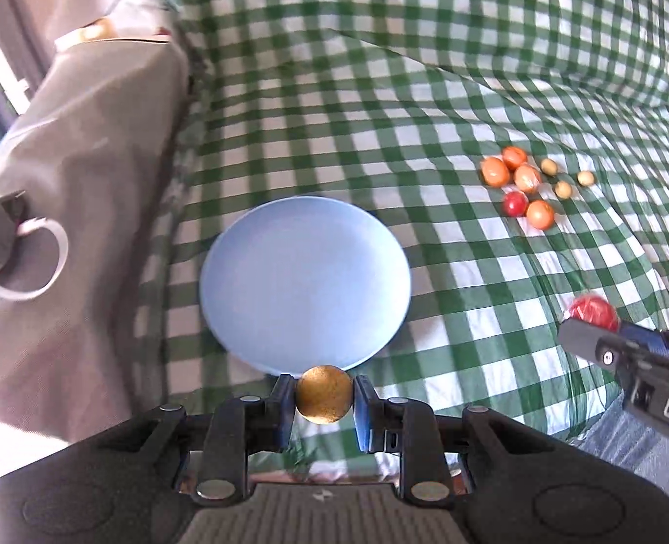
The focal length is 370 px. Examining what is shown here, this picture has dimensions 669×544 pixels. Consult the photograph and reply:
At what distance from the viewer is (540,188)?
17.78 inches

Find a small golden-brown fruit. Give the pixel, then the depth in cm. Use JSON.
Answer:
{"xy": [324, 395], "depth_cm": 12.7}

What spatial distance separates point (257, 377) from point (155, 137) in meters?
0.306

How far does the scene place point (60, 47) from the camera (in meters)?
0.385

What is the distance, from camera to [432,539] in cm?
4.6

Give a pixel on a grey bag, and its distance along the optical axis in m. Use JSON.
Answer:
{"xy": [82, 164], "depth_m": 0.273}

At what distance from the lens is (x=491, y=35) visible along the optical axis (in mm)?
538

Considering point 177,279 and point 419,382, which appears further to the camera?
point 177,279

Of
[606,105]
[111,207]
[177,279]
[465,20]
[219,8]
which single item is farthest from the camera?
[606,105]

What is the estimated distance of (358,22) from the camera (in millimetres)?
527

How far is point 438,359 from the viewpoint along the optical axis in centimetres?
32.5

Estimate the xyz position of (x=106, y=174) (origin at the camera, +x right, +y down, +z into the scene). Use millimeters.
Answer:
(-221, -99, 298)

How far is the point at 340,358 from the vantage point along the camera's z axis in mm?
312

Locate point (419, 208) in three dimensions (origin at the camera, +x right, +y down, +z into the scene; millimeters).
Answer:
(101, -76, 424)

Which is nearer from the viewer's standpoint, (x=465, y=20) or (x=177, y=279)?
(x=177, y=279)

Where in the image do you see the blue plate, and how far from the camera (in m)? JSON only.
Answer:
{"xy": [304, 282], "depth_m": 0.357}

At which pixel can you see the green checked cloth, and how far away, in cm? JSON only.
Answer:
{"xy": [434, 91], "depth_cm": 53.8}

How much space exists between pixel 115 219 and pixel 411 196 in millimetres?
330

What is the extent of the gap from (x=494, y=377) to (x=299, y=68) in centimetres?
54.8

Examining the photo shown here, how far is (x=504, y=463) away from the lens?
6.4 centimetres

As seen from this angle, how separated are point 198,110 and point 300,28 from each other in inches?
9.14
